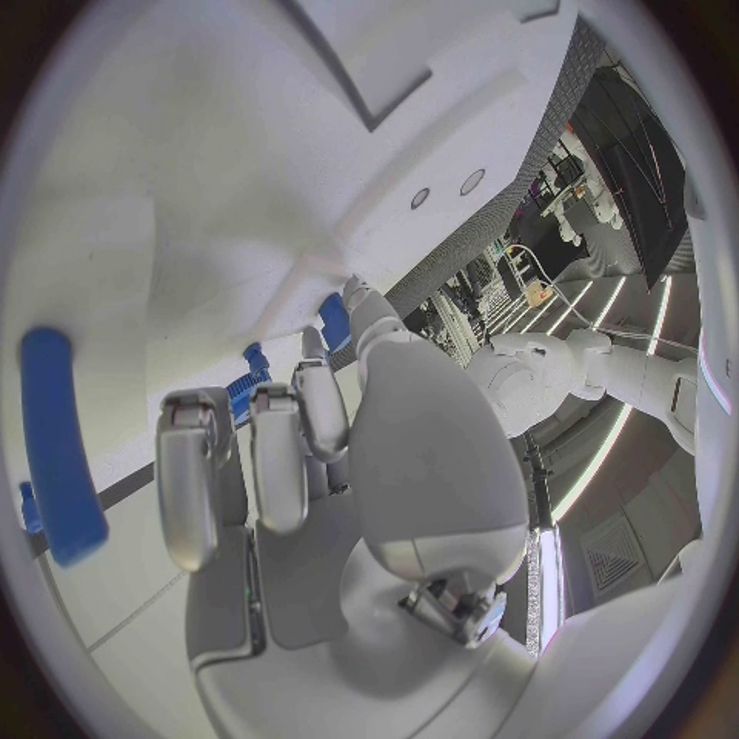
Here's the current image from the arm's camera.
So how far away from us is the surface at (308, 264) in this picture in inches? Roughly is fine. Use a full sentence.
Measured from the camera, the surface at (308, 264) is 4 inches away.
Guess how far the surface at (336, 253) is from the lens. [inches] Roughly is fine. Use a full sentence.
The range from the camera to the surface at (336, 253) is 4 inches.
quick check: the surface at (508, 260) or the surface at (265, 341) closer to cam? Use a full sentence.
For the surface at (508, 260) versus the surface at (265, 341), closer to the camera is the surface at (265, 341).
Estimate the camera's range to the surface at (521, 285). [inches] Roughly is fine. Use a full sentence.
Measured from the camera, the surface at (521, 285) is 121 inches away.
